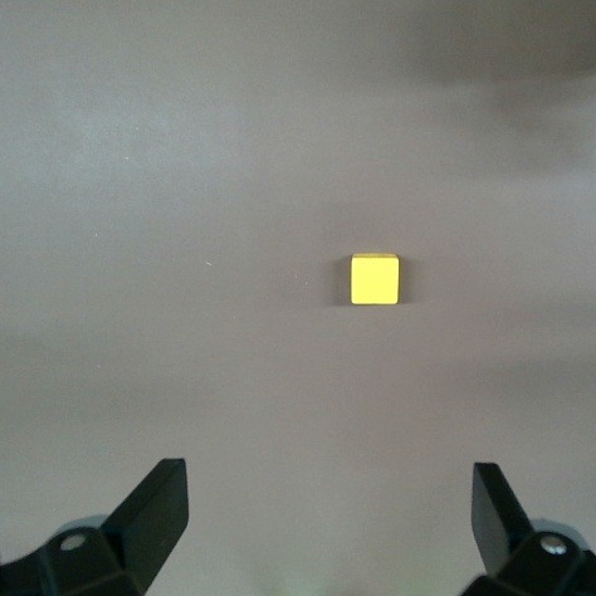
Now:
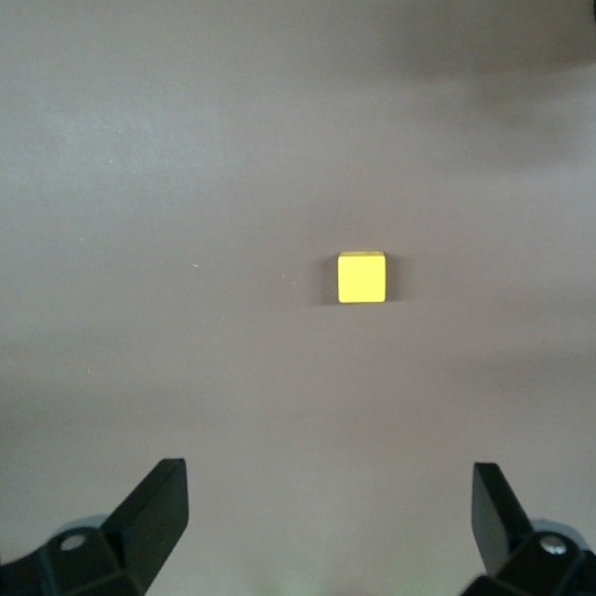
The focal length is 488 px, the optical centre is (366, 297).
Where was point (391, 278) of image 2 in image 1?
[404, 280]
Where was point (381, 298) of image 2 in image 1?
[394, 300]
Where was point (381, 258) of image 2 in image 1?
[394, 260]
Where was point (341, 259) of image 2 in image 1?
[354, 260]
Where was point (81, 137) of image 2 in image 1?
[98, 133]
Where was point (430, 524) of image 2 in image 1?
[435, 527]
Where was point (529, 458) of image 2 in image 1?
[536, 463]
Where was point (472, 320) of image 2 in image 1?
[482, 323]
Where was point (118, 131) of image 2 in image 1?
[136, 128]
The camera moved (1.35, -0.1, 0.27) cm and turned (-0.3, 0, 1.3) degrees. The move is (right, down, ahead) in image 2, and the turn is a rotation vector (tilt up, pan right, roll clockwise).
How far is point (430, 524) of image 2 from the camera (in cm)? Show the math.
Match in image 1: (435, 527)
Lens distortion: small
Without the rotation = (435, 527) rotated by (0.3, 0, -1.3) degrees = (440, 522)
Parallax in x = 440 - 430 = 10 px
Pixels from centre = 440 - 366 = 74 px
Depth = (focal length × move right - pixels from centre × move ahead) / parallax = (488 × 1.35 - 74 × 0.27) / 10 = (658.8 - 19.98) / 10 = 638.82 / 10 = 63.9 cm
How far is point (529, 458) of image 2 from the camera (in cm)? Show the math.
Match in image 1: (536, 463)
Lens distortion: small
Without the rotation = (536, 463) rotated by (0.3, 0, -1.3) degrees = (539, 456)
Parallax in x = 539 - 529 = 10 px
Pixels from centre = 539 - 366 = 173 px
Depth = (focal length × move right - pixels from centre × move ahead) / parallax = (488 × 1.35 - 173 × 0.27) / 10 = (658.8 - 46.71) / 10 = 612.09 / 10 = 61.2 cm
